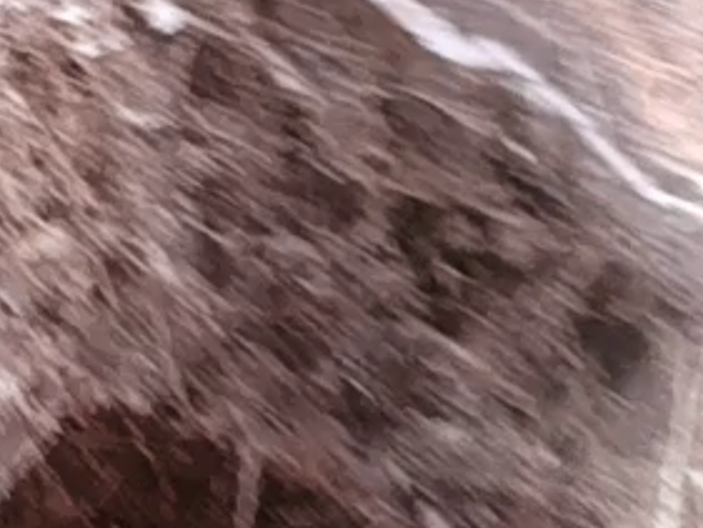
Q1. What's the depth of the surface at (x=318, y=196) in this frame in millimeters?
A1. Approximately 196 millimetres

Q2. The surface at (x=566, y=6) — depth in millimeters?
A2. Approximately 206 millimetres

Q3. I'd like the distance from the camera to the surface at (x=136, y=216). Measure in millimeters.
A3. Approximately 183 millimetres

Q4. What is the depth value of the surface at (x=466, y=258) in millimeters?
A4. Approximately 213 millimetres

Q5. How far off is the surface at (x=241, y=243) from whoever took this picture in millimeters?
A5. Approximately 193 millimetres

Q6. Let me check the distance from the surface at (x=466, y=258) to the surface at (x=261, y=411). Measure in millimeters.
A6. Approximately 63 millimetres

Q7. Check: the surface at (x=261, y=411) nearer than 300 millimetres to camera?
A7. Yes

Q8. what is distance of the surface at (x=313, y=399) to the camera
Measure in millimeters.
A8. Approximately 208 millimetres

